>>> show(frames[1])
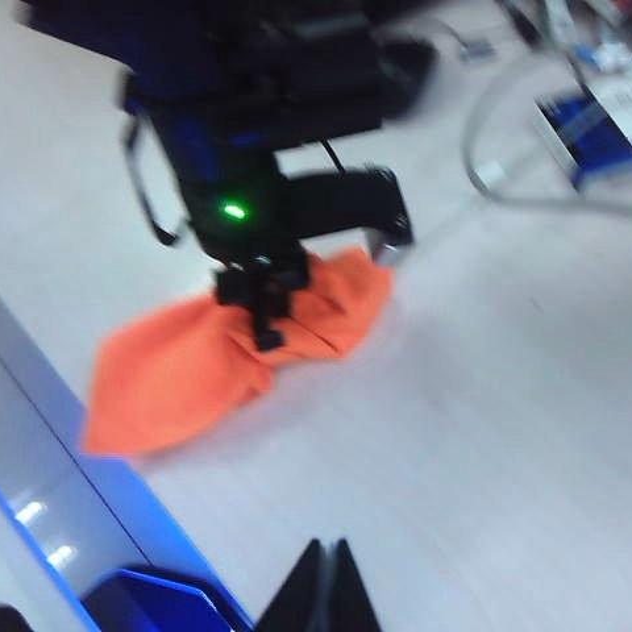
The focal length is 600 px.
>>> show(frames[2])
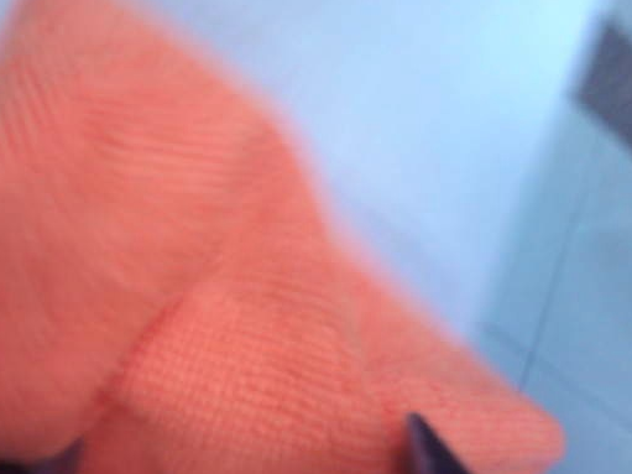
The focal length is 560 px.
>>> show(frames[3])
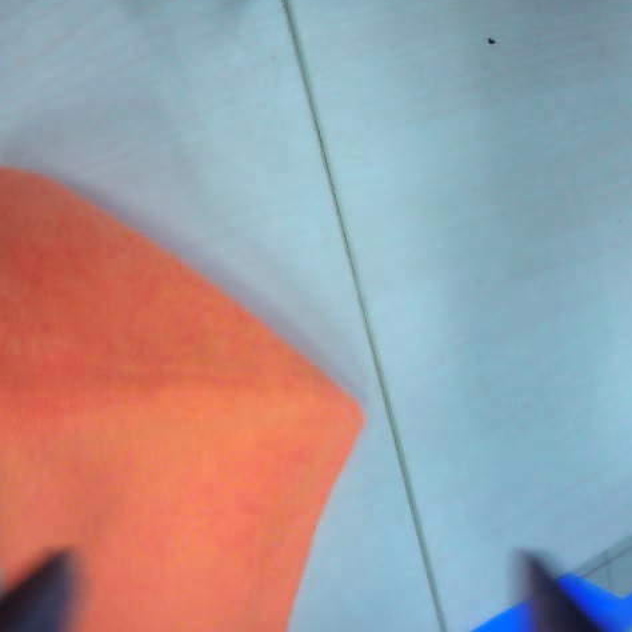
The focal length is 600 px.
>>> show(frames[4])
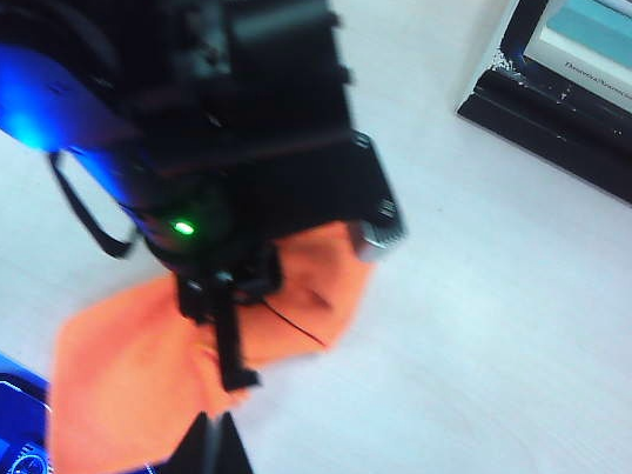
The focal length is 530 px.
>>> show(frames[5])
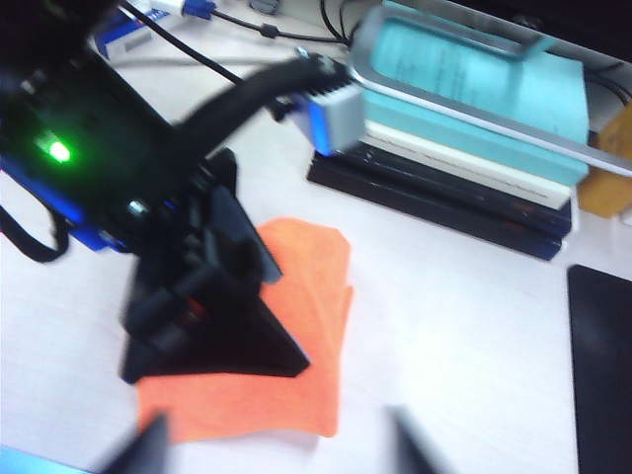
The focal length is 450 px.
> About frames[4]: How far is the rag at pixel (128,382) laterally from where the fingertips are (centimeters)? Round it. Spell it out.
left eight centimetres
